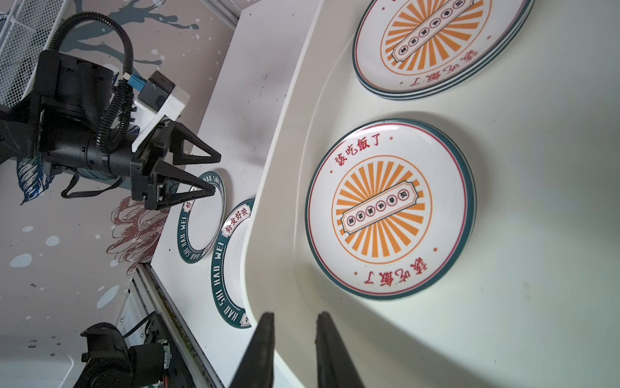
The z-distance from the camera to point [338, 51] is 32.7 centimeters.
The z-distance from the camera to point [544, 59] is 22.4 centimeters.
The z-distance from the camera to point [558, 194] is 20.1 centimeters.
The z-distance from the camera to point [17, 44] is 41.8 centimeters.
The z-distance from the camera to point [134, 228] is 66.4 centimeters.
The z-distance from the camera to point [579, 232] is 19.0 centimeters.
